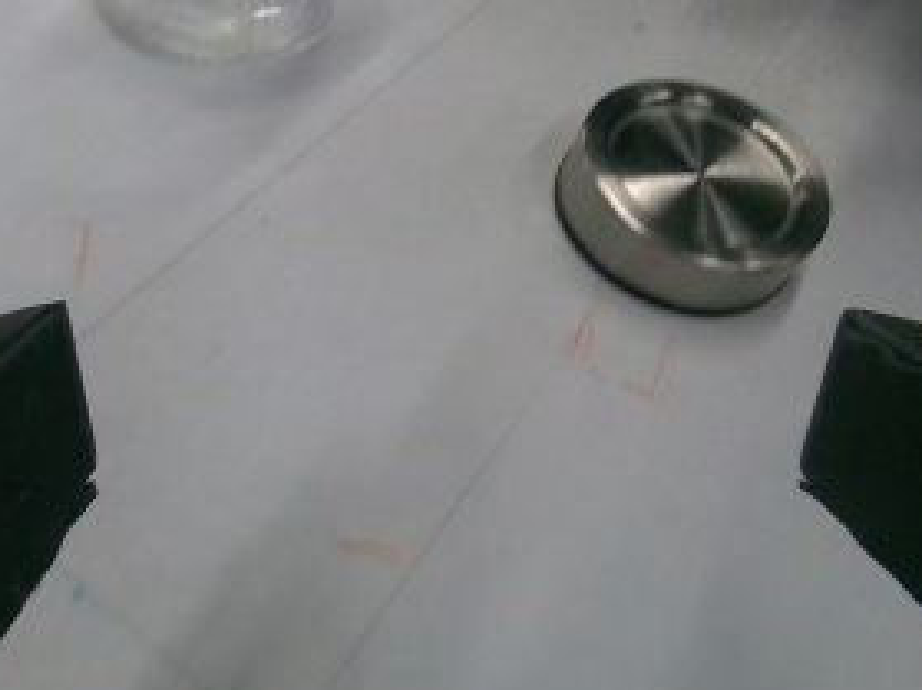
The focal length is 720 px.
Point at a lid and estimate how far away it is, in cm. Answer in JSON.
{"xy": [695, 196], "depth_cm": 19.2}
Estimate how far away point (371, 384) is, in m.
0.17
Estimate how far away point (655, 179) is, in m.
0.19
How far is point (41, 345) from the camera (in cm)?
7.8
